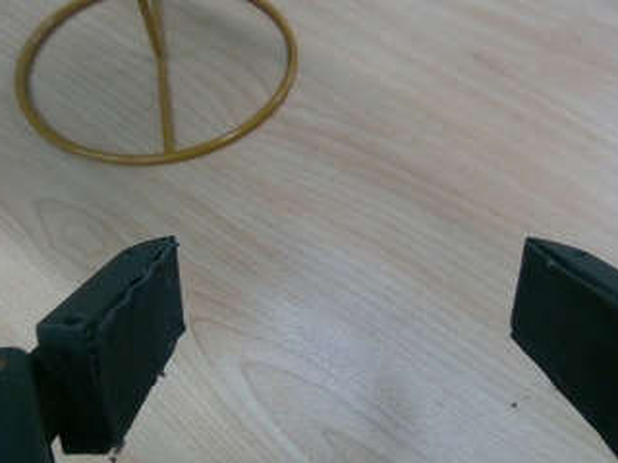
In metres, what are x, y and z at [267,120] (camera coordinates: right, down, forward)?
(-0.022, -0.059, 0.225)

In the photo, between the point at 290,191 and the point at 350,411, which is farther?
the point at 290,191

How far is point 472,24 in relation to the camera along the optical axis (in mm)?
270

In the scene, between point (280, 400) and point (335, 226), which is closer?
point (280, 400)

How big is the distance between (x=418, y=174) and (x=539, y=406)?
0.370ft

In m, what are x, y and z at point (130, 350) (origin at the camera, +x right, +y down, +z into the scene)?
(-0.031, 0.021, 0.073)

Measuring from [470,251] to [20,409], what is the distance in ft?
0.573

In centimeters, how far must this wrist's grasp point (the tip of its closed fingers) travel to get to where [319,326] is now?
6.6

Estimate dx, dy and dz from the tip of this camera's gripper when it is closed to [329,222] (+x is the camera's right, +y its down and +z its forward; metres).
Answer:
(0.000, -0.010, 0.082)

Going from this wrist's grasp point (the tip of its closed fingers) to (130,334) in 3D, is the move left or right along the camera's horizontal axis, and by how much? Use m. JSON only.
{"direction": "left", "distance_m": 0.040}

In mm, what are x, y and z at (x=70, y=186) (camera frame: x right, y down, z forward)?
(-115, -22, 201)

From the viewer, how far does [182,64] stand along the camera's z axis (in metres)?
0.244

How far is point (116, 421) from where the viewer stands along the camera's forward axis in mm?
68

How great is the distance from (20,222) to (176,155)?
0.076 metres

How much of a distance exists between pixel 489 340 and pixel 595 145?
13.1cm

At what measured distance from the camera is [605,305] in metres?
0.069

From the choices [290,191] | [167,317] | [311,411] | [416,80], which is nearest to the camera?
[167,317]

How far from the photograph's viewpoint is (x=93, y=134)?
0.713 ft

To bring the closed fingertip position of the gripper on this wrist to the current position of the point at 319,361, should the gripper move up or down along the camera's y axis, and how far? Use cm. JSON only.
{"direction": "down", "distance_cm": 4.4}

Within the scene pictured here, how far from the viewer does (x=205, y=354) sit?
0.164 meters

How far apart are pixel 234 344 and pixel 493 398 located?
101 millimetres

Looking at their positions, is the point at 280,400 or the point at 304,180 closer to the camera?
the point at 280,400

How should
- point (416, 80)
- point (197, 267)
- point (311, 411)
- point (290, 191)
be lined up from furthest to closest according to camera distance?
point (416, 80)
point (290, 191)
point (197, 267)
point (311, 411)

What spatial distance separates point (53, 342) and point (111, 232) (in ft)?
0.455

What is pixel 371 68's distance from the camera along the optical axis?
9.73 inches

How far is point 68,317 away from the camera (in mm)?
64

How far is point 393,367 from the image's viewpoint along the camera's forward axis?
163 mm
